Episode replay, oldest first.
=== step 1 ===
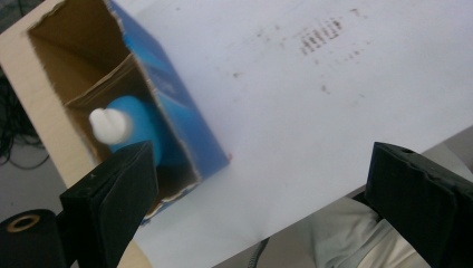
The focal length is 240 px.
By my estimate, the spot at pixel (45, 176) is 123.3 centimeters from the camera.
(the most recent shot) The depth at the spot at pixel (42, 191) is 123.5 centimeters.
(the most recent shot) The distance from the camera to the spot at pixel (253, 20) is 39.9 centimeters.
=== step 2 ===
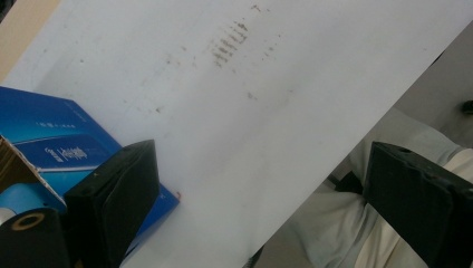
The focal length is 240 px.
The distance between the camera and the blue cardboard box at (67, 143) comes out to 29.0 centimeters.
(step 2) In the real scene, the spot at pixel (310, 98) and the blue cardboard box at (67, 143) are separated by 32.3 centimeters, point to point.
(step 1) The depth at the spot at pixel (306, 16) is 38.8 centimeters.
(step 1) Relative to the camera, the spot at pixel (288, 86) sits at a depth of 39.1 centimeters.
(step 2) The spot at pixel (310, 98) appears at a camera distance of 34.8 centimeters.
